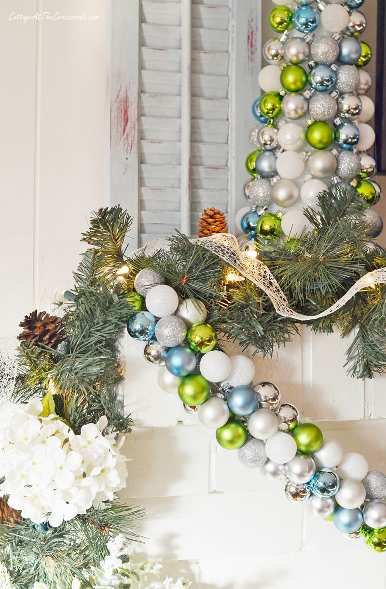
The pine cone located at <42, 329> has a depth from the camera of 104 centimetres.
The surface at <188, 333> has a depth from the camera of 102 centimetres.
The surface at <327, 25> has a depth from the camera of 121 centimetres.
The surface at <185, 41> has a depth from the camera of 129 centimetres.
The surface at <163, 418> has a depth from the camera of 106 centimetres.
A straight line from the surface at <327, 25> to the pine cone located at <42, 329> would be 63 centimetres long.
